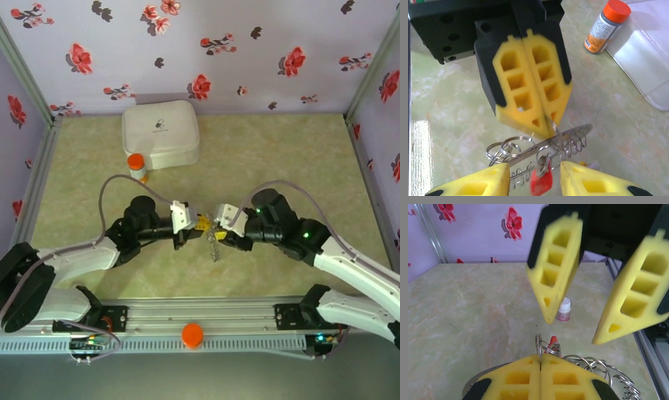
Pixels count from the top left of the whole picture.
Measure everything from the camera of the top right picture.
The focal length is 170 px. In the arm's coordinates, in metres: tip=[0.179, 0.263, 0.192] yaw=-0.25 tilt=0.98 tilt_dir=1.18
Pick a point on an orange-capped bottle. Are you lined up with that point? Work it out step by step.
Orange-capped bottle: at (598, 34)
Spot straight below the gripper: (510, 190)
Offset right in the image ≈ 0.173 m
Offset up in the image ≈ 0.304 m
Image right, in the arm's axes = (cos(yaw), sin(yaw)) = (cos(-0.25), sin(-0.25)) = (0.969, -0.247)
Image up, in the arm's axes = (-sin(yaw), cos(yaw)) = (0.247, 0.969)
Move = offset right × image right + offset up × image up = 0.173 × (0.969, -0.247) + 0.304 × (0.247, 0.969) = (0.243, 0.252) m
Target = tip + move = (0.179, 0.263) + (0.243, 0.252) = (0.422, 0.515) m
Distance to move = √(0.243² + 0.252²) = 0.350 m
Lined up (within 0.02 m)? 0.350 ≥ 0.02, so no
